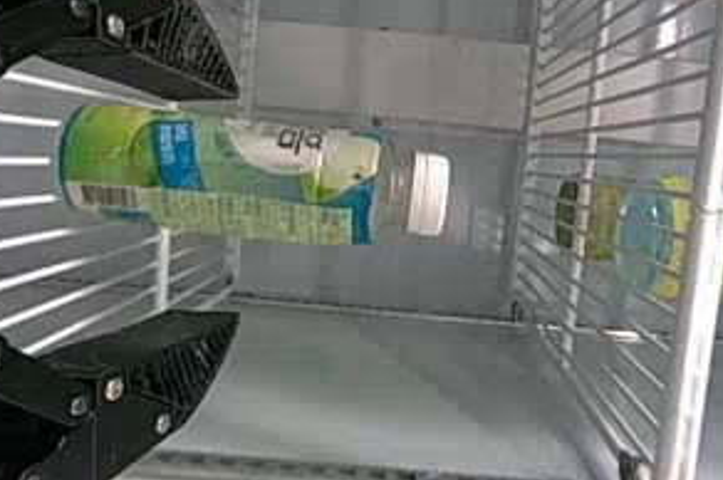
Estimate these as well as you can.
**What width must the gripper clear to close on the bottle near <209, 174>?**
My estimate is 55 mm.

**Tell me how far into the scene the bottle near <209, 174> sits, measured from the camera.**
Roughly 243 mm from the viewpoint.

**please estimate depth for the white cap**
The depth is 257 mm.

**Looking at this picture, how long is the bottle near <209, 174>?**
180 mm, roughly.

